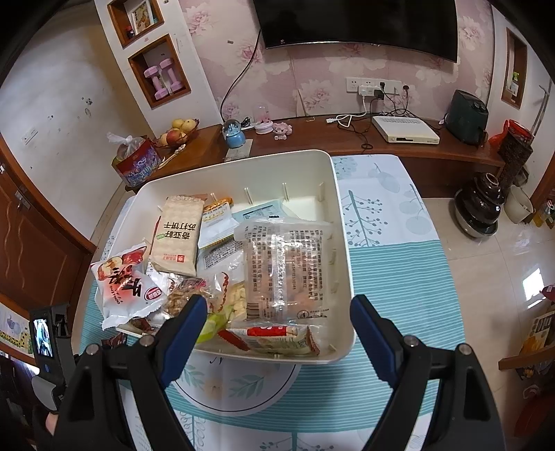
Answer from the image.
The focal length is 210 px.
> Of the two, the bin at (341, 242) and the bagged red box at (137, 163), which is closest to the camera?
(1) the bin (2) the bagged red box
1
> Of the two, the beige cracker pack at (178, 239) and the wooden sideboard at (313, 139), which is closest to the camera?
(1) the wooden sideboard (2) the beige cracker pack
2
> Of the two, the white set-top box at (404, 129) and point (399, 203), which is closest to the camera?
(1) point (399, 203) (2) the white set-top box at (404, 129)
1
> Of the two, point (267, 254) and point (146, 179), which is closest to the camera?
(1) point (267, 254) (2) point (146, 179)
1
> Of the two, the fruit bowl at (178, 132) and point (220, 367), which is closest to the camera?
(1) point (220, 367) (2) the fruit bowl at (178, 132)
1
